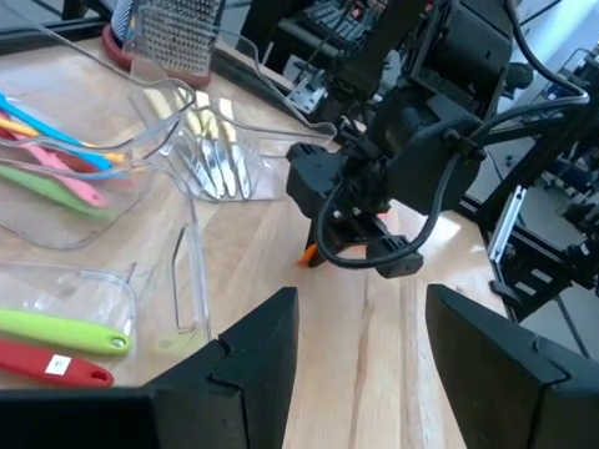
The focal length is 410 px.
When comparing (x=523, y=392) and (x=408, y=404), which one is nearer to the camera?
(x=523, y=392)

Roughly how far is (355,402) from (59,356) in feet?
0.727

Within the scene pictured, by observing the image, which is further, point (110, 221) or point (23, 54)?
point (23, 54)

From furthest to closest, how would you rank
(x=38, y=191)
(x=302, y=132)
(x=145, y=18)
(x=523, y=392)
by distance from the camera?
1. (x=302, y=132)
2. (x=145, y=18)
3. (x=38, y=191)
4. (x=523, y=392)

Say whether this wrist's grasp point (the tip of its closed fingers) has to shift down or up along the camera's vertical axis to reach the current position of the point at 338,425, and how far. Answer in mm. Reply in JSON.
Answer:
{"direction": "down", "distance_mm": 138}

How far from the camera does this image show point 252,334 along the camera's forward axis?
0.076m

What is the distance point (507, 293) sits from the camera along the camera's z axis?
585 mm

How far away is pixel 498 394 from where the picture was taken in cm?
6.7

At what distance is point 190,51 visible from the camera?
600mm

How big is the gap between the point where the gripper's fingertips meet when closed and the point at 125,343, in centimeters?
22.5

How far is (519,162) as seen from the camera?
0.711 meters

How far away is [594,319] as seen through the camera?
255.7cm

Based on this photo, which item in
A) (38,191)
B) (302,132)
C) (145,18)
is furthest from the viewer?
(302,132)

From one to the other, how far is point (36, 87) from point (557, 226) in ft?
12.601

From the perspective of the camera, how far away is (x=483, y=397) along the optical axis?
0.237ft

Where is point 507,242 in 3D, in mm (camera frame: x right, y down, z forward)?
(401, 35, 755)

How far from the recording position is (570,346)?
2.168 m

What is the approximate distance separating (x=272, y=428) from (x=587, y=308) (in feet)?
10.707

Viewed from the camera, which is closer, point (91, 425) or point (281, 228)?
point (91, 425)

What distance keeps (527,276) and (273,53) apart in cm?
77.9

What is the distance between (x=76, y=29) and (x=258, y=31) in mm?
519

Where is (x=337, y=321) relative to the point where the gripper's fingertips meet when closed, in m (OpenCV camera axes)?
(0.022, 0.075, 0.288)

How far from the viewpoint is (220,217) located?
43.6cm

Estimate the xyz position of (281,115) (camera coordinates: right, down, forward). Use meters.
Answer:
(-0.030, -0.188, 0.701)

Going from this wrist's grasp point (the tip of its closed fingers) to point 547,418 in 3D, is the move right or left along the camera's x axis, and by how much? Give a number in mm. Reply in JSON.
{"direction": "right", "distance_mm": 19}

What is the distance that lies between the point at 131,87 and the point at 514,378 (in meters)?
0.586

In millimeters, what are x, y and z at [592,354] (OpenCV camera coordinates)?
(1676, 747, 2194)
